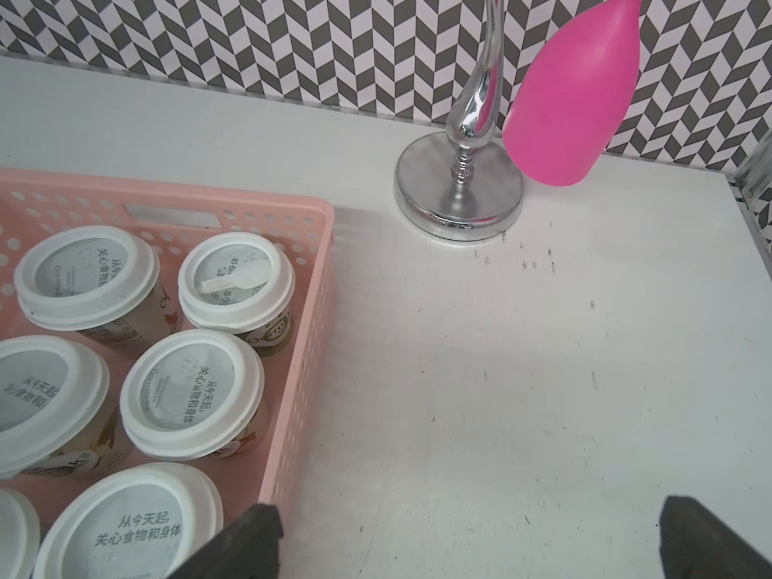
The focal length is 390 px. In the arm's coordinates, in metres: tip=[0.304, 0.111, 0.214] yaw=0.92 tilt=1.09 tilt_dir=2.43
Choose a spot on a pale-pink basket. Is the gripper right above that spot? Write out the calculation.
Pale-pink basket: pixel (10, 202)
Spot straight below the gripper: (416, 565)
Gap right in the picture ≈ -0.315 m
Gap up in the picture ≈ 0.203 m
Picture right, in the arm's axes = (cos(yaw), sin(yaw)) = (cos(0.92), sin(0.92)) = (0.606, 0.796)
Picture up, in the arm's axes = (-sin(yaw), cos(yaw)) = (-0.796, 0.606)
Move = gap right × picture right + gap up × picture up = -0.315 × (0.606, 0.796) + 0.203 × (-0.796, 0.606) = (-0.352, -0.128) m
Goal = tip + move = (0.304, 0.111) + (-0.352, -0.128) = (-0.048, -0.017) m
Distance to move = √((-0.352)² + (-0.128)²) = 0.375 m
Lined up (within 0.02 m)? 0.375 ≥ 0.02, so no
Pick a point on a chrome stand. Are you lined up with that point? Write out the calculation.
Chrome stand: pixel (458, 180)
Spot straight below the gripper: (416, 565)
Gap right in the picture ≈ 0.030 m
Gap up in the picture ≈ 0.331 m
Picture right, in the arm's axes = (cos(yaw), sin(yaw)) = (cos(0.92), sin(0.92)) = (0.606, 0.796)
Picture up, in the arm's axes = (-sin(yaw), cos(yaw)) = (-0.796, 0.606)
Move = gap right × picture right + gap up × picture up = 0.030 × (0.606, 0.796) + 0.331 × (-0.796, 0.606) = (-0.245, 0.224) m
Goal = tip + move = (0.304, 0.111) + (-0.245, 0.224) = (0.059, 0.335) m
Distance to move = √((-0.245)² + 0.224²) = 0.332 m
Lined up (within 0.02 m)? 0.332 ≥ 0.02, so no
